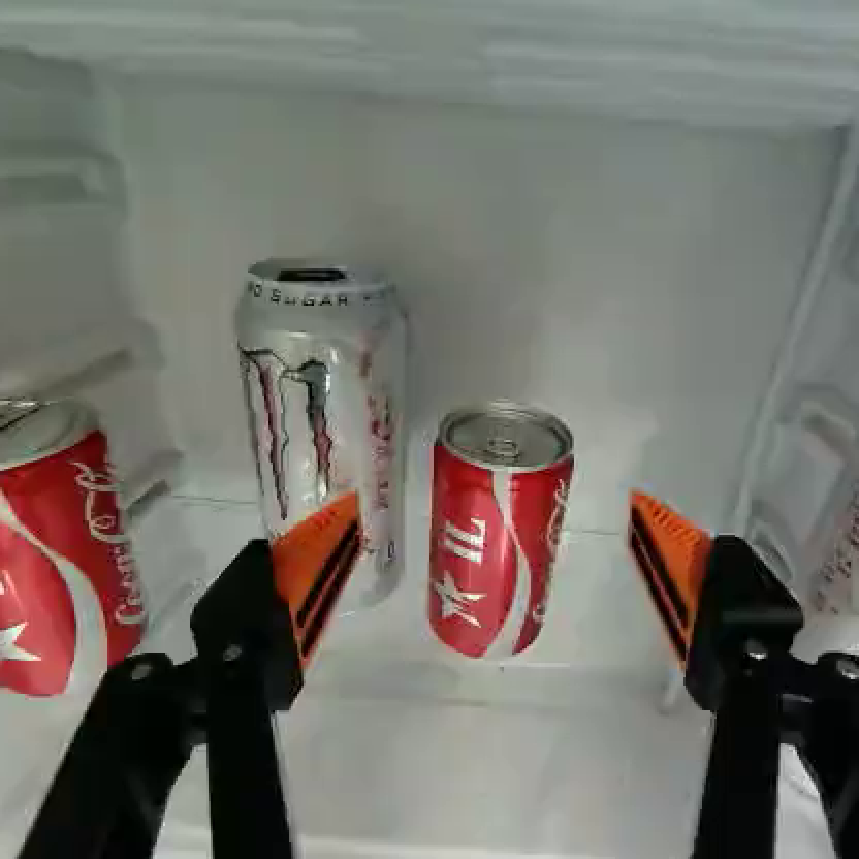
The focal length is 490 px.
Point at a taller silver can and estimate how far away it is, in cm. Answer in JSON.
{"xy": [321, 325], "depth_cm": 17.1}
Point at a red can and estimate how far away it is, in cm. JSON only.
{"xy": [5, 488], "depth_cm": 15.0}
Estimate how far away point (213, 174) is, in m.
0.245
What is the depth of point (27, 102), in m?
0.194
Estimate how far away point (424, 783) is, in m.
0.317
